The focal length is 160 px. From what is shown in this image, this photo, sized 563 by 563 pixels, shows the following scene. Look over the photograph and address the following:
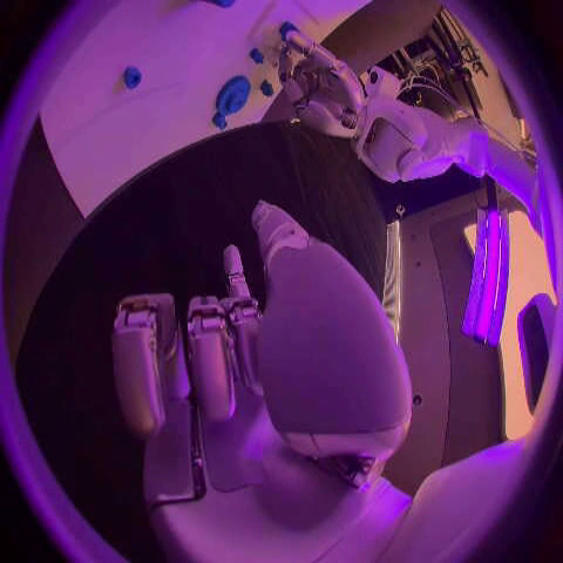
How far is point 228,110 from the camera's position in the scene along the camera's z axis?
18.4 centimetres

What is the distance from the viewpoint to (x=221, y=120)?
198 millimetres

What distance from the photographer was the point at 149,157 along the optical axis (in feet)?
0.50

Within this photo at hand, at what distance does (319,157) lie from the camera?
113.5cm

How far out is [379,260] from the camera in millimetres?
1668

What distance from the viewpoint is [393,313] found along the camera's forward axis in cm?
137.0

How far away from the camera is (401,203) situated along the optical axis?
2.12 metres
